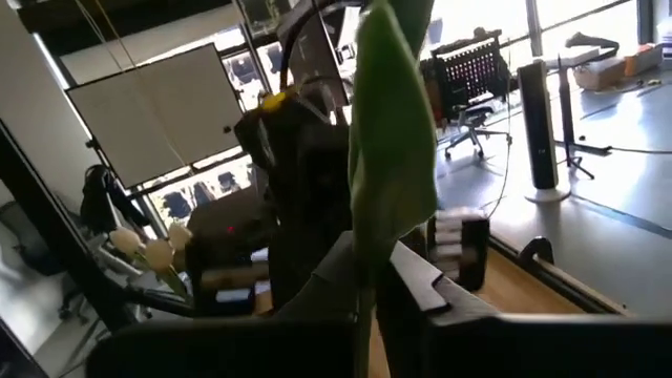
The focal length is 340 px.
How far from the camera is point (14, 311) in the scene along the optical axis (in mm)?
2555

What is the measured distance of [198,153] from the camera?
9.821 ft

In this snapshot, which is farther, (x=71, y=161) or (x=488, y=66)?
(x=71, y=161)

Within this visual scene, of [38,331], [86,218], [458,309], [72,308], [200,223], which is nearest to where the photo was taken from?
[458,309]

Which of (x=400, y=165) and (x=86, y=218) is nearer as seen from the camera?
(x=400, y=165)

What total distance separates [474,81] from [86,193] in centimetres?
268.0

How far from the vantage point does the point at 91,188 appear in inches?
87.70

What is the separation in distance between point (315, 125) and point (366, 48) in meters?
0.187

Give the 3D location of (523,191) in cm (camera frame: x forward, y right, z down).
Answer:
(254.4, 135.1, 2.2)

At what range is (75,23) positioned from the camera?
2852 mm

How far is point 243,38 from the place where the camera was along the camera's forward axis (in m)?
3.278

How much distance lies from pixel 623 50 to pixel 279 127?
17.146 ft

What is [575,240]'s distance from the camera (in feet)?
6.291

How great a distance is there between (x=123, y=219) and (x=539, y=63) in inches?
115.17

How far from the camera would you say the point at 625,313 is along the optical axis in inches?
18.99

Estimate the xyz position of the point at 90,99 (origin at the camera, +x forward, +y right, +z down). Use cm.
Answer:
(268.7, -200.9, -71.2)

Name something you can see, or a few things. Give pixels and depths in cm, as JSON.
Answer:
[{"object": "broad green leaf", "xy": [394, 137], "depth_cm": 7.3}]

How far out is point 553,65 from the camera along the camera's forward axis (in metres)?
2.352
